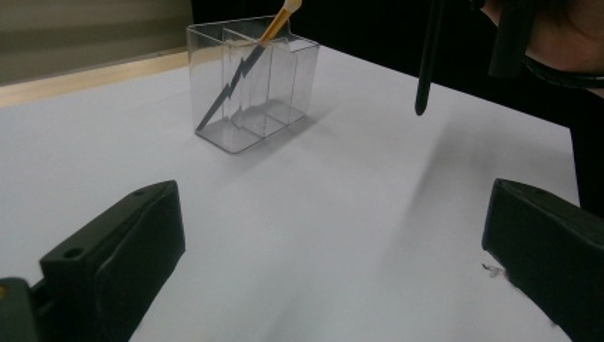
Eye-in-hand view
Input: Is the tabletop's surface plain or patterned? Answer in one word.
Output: Plain
Input: I need the actual distance from the holder seen at 250,86 to the point seen at 281,17, not the on-screen one. Answer in m. Return JSON.
Output: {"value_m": 0.06}
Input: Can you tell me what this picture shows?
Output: Two dark gripper fingers frame a white tabletop with a clear plastic holder that has a brush-like tool standing in it, while a hand and dark rod-like objects show at the upper right.
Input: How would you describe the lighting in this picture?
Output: Rather dim, with soft shadows
